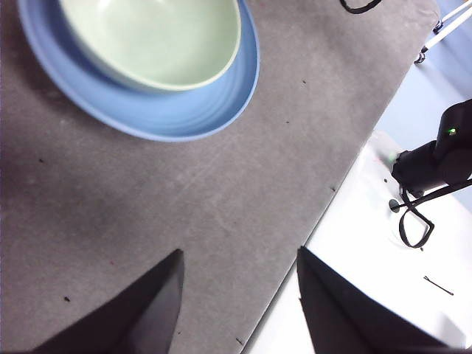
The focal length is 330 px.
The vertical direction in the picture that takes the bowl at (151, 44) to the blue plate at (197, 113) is down.
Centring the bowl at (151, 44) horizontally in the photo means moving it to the right.
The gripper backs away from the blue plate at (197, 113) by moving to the right.
